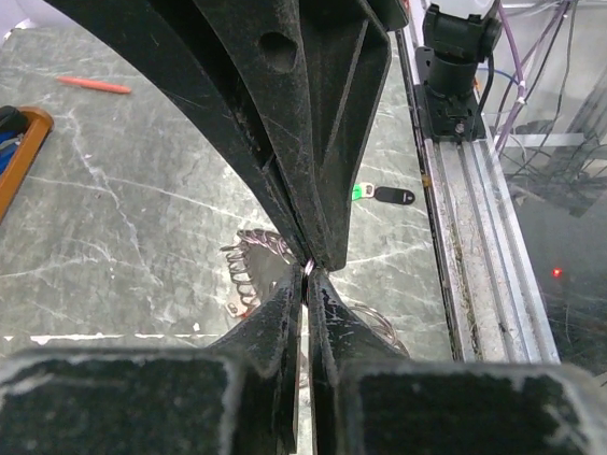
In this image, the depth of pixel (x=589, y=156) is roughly 91.9cm.
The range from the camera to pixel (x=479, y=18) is 46.8cm.
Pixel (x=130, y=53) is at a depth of 9.5cm.
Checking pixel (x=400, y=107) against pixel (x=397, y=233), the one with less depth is pixel (x=397, y=233).
